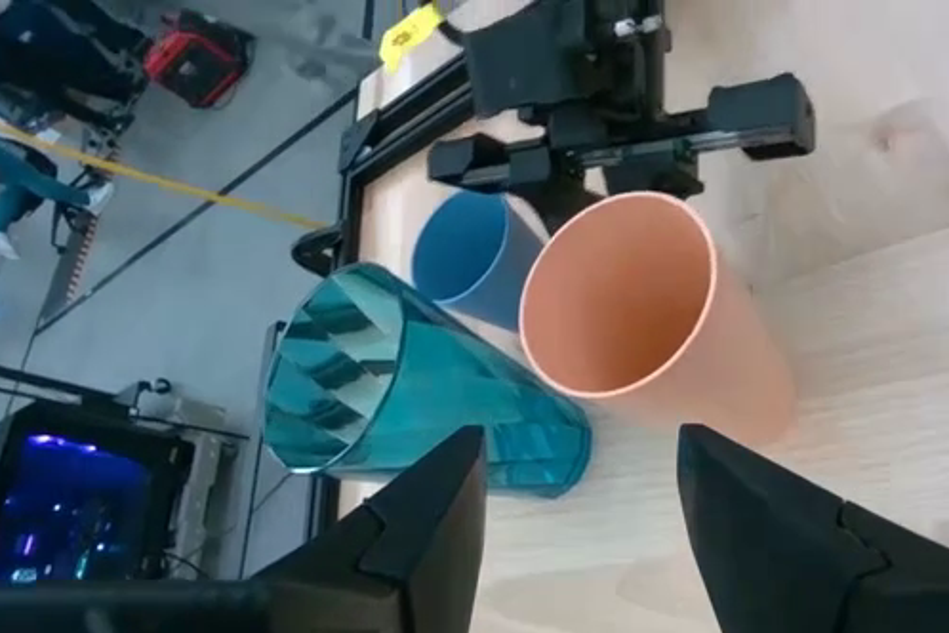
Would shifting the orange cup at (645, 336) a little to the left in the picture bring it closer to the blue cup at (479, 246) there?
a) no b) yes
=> b)
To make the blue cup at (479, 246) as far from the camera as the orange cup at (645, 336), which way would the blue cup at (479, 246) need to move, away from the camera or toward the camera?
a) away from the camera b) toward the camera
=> b)
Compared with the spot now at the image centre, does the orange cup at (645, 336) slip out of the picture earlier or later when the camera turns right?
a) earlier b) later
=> b)
